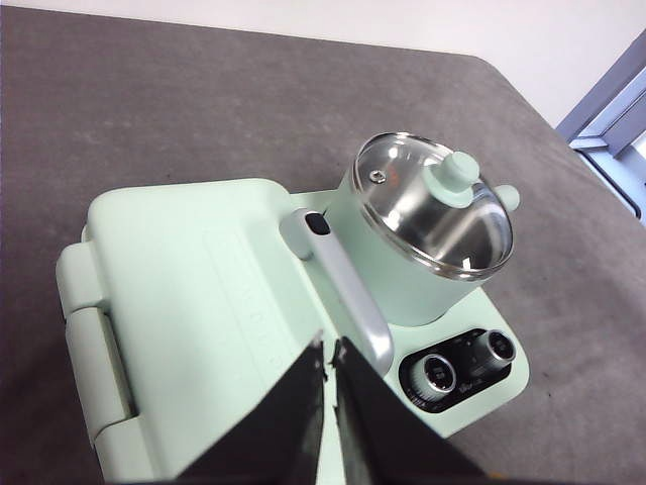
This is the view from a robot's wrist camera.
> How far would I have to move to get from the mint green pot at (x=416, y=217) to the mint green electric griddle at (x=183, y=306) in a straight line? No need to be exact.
19 centimetres.
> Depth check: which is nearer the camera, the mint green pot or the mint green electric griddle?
The mint green electric griddle.
